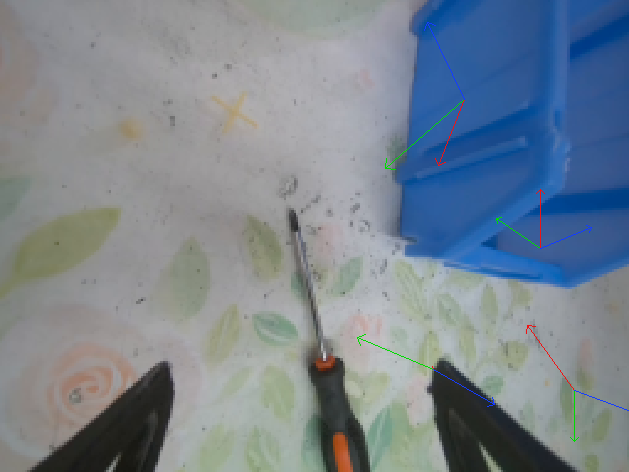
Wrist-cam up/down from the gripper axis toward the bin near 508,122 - Up.
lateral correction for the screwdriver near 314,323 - 0.008 m right.
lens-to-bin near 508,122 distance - 0.142 m.
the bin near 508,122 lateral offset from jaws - 0.111 m right.
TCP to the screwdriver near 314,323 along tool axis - 0.080 m.
